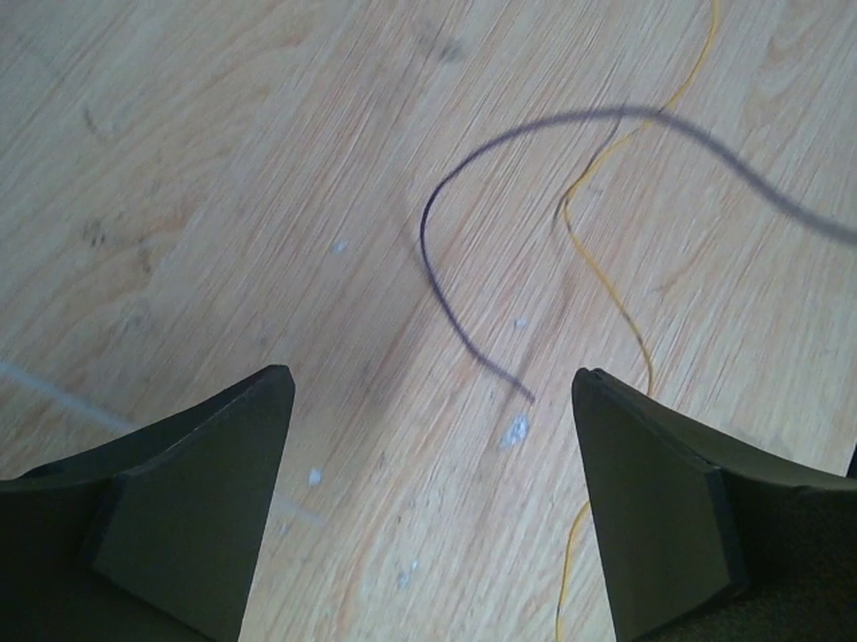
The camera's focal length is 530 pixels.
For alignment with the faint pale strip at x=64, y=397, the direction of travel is left.
